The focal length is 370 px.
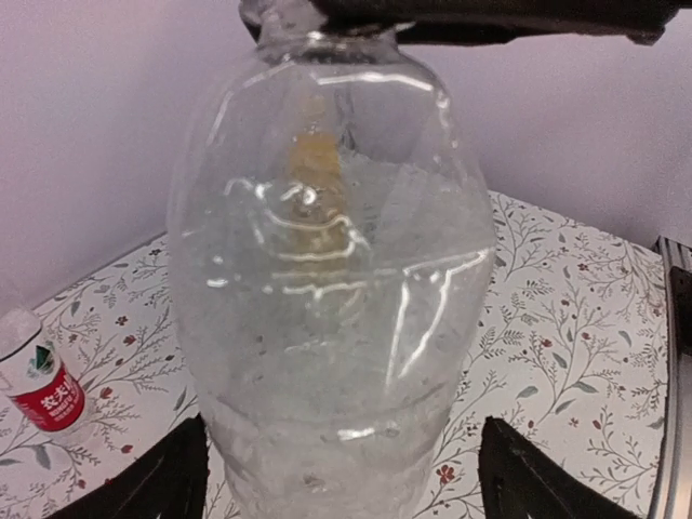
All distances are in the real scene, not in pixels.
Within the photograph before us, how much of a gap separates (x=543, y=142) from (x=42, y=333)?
756mm

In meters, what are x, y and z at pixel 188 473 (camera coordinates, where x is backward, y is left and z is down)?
(-0.065, 0.033, 0.047)

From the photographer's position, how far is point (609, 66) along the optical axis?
444 mm

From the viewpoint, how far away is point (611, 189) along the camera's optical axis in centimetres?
54.0

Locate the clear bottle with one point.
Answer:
[324, 303]

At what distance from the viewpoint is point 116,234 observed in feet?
1.667

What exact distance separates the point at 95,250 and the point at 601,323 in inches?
27.95

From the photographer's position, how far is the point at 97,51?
1.246ft

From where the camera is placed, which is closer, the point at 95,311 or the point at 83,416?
the point at 83,416

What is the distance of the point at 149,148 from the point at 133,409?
0.393 meters

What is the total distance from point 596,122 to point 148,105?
2.408ft

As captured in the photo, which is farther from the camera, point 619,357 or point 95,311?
point 95,311

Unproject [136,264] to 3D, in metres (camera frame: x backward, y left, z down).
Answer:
(-0.484, 0.302, 0.014)

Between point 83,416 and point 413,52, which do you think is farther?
point 413,52

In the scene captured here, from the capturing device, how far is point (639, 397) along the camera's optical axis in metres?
0.272

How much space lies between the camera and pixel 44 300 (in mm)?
429

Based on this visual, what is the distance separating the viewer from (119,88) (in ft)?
1.408

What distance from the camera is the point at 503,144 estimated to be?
2.116ft
